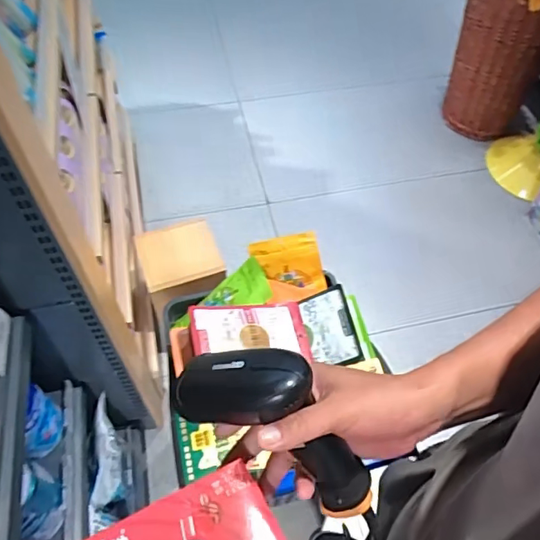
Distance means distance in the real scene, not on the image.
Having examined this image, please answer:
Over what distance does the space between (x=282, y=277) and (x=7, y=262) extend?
52.7cm

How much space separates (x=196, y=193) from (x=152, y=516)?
1601 mm

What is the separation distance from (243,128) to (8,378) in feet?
4.792

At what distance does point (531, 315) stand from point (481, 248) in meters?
1.629

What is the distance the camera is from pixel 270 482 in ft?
1.300

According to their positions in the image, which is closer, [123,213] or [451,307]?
[123,213]

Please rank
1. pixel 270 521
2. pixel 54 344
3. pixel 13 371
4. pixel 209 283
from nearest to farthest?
1. pixel 270 521
2. pixel 13 371
3. pixel 54 344
4. pixel 209 283

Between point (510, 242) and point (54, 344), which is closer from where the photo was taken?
point (54, 344)

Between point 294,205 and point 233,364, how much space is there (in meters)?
1.553

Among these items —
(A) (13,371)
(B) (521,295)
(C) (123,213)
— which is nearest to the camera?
(A) (13,371)

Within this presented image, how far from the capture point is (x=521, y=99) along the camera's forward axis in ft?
6.455

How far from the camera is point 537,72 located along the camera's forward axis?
1.850 m

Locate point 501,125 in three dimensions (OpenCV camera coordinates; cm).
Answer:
(93.0, -58.3, 202.6)

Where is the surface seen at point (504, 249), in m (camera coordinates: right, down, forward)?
(0.897, -0.078, 1.931)

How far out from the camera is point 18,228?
27.48 inches

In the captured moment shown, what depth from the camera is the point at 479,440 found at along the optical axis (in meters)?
0.399

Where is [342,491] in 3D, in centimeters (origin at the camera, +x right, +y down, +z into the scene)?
(5.5, 16.8, 38.8)

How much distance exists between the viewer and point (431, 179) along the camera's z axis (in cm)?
193.1

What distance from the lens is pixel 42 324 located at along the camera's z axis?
2.879ft

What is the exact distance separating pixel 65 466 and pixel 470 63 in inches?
71.17

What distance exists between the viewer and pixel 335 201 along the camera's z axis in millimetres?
1901

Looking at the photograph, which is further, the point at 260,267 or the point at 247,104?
the point at 247,104

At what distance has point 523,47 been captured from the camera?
1677mm
